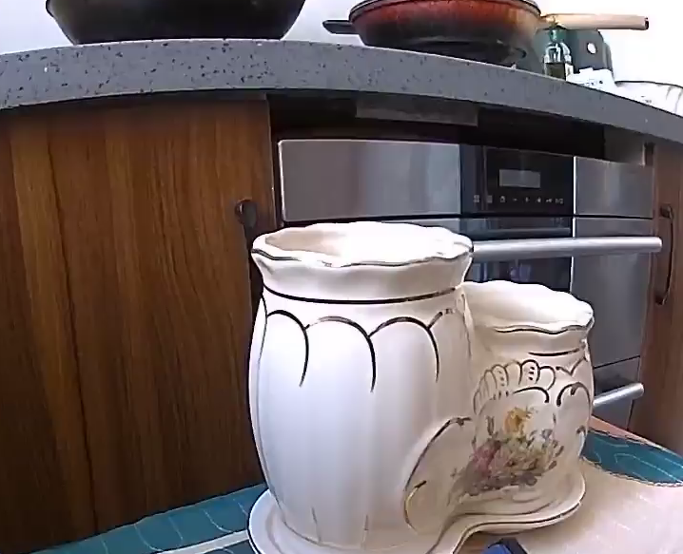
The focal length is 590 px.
Say the depth of the surface at (x=285, y=358). Answer: 20 cm
Say the depth of the surface at (x=97, y=365). Answer: 45 cm
Say the depth of the surface at (x=227, y=138). Answer: 47 cm
Say the depth of the surface at (x=151, y=26). Answer: 64 cm
Say the depth of the surface at (x=126, y=364). Answer: 46 cm
